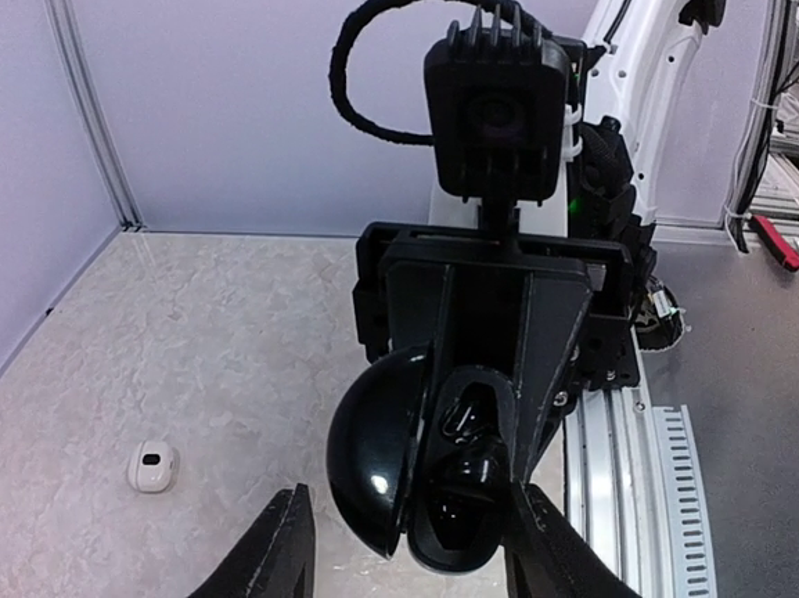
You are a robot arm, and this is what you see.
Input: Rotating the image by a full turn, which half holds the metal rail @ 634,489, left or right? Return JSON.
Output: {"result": "right"}
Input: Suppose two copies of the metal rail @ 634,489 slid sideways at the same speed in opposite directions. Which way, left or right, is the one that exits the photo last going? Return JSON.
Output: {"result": "left"}
